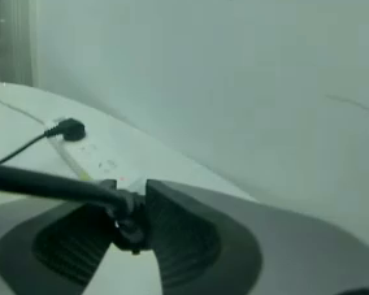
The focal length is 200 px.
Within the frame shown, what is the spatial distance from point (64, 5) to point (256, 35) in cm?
45.0

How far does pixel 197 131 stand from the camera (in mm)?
295

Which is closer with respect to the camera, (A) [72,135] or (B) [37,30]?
(A) [72,135]

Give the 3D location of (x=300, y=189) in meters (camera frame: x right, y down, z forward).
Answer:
(0.147, 0.058, 0.254)

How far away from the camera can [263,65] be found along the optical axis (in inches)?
8.32

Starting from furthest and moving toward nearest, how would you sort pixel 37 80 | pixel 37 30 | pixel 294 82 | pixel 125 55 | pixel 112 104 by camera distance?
pixel 37 80
pixel 37 30
pixel 112 104
pixel 125 55
pixel 294 82

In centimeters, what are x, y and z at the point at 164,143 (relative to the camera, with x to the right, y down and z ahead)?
(-3.4, -0.6, 34.0)

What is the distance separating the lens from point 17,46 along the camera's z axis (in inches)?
23.18

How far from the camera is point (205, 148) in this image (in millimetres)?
301

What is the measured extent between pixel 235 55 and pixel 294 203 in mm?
205

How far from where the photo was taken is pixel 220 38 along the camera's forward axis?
0.218m

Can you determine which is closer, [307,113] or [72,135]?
[307,113]

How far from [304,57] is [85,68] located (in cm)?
40.9

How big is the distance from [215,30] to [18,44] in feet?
2.905

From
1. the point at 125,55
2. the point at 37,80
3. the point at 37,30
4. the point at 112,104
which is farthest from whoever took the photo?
the point at 37,80

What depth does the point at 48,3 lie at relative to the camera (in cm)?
35.9

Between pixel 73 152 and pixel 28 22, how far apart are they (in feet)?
2.046

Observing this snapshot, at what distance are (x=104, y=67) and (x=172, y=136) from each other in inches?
7.66

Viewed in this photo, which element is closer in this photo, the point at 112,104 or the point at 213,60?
the point at 213,60

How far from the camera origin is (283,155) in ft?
0.811

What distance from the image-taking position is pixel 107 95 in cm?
37.1

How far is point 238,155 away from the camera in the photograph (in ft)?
0.915

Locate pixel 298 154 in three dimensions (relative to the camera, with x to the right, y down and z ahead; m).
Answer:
(0.135, 0.013, 0.237)
